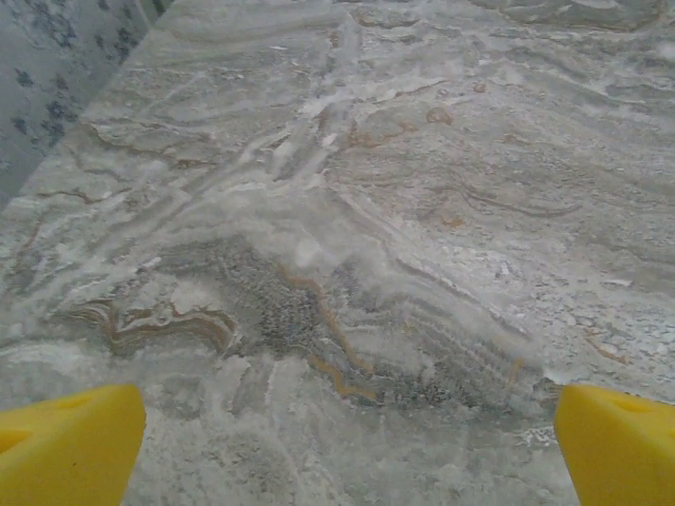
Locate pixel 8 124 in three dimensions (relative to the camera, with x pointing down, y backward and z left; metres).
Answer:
(-0.089, -0.282, 0.230)

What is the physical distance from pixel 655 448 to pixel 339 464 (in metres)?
0.094

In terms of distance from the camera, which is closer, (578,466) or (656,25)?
(578,466)

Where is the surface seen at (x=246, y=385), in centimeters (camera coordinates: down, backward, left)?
(4.9, -15.3, 3.6)

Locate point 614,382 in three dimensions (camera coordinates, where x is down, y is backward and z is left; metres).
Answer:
(0.043, -0.137, -0.091)

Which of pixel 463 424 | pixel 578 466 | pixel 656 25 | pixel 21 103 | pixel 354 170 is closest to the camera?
pixel 578 466

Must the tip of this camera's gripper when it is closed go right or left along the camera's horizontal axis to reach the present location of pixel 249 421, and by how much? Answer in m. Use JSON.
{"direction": "left", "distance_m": 0.034}

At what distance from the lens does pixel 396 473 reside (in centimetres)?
13.0

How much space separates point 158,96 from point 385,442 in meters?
0.262

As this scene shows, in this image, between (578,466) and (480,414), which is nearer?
(578,466)

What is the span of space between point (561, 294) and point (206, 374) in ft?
0.457

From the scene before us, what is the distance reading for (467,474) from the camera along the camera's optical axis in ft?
0.417

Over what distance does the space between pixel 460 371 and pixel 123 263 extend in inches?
6.26

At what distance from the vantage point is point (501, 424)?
0.134 metres

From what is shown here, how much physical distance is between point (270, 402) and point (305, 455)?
0.89 inches

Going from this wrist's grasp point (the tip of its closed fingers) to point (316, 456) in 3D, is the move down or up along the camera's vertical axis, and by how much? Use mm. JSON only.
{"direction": "down", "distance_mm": 32}

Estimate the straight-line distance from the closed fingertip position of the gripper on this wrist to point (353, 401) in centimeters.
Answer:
5.5

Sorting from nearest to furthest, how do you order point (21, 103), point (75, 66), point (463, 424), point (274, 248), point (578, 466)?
point (578, 466) → point (463, 424) → point (274, 248) → point (21, 103) → point (75, 66)

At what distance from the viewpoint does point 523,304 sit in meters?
0.158

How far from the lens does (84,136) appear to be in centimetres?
26.4

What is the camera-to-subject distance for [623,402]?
0.079 meters

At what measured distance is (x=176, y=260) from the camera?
0.633 feet

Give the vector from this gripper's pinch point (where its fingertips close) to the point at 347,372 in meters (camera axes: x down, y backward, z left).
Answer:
(0.008, -0.058, 0.000)

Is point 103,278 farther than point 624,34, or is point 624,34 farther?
point 624,34

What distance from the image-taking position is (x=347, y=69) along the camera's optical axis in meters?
0.267

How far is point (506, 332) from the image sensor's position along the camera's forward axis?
152 mm

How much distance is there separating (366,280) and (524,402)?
0.240 ft
